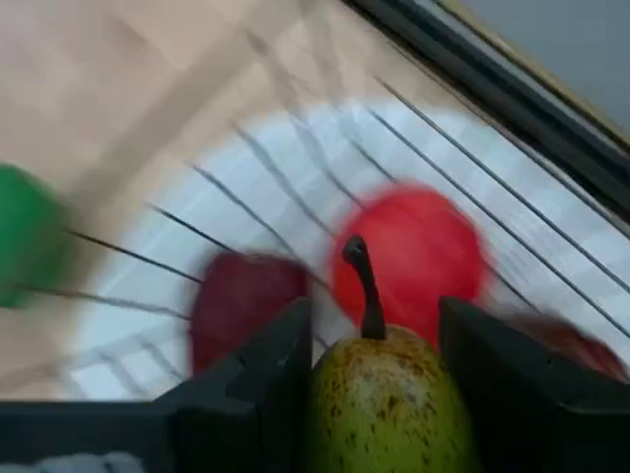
the green pear at (373, 395) camera depth - 0.074 m
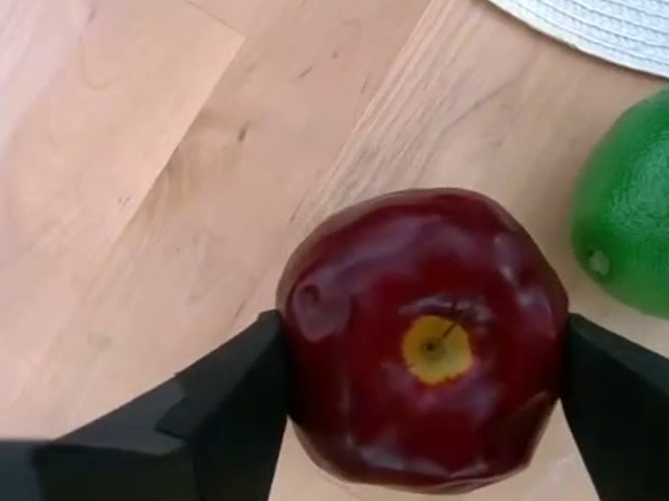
the spot at (237, 329) camera depth - 0.166 m
